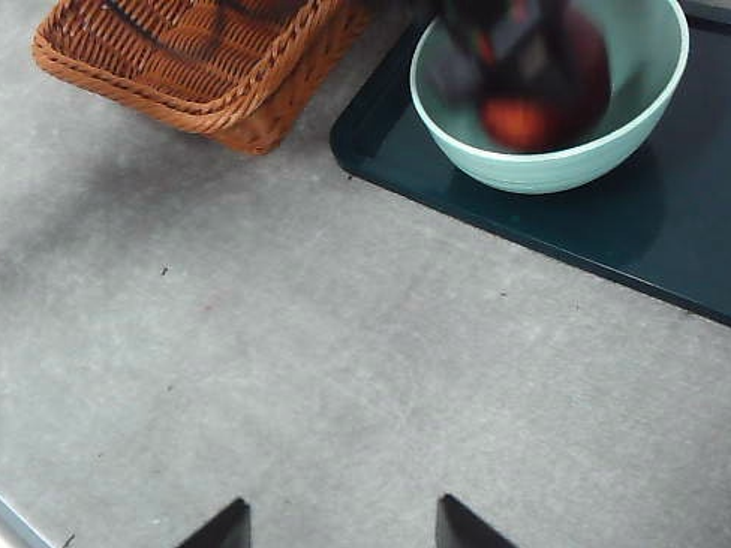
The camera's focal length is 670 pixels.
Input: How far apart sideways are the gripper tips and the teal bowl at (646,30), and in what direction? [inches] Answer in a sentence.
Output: The arm's lateral step to align the jaws with the teal bowl at (646,30) is 5.5 inches right.
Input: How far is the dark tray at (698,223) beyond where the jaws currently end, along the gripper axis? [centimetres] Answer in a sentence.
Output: Only counting the approach direction, the dark tray at (698,223) is forward of the fingertip plane by 20.6 centimetres.
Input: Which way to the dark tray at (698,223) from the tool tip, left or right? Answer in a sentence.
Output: Relative to the gripper, the dark tray at (698,223) is on the right.
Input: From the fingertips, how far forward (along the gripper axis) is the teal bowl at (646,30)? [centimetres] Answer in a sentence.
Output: The fingertips would draw level with the teal bowl at (646,30) after a forward move of 23.8 centimetres.
